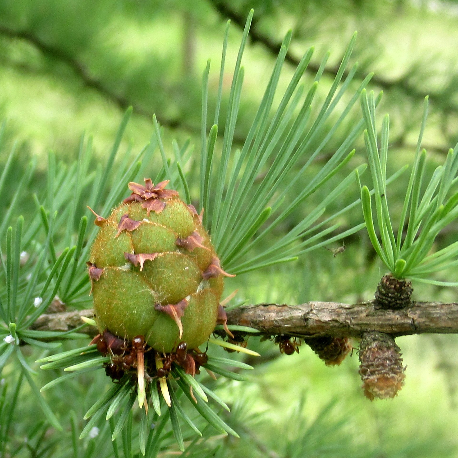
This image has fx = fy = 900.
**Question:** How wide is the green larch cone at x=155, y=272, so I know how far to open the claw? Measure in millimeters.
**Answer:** 19 millimetres

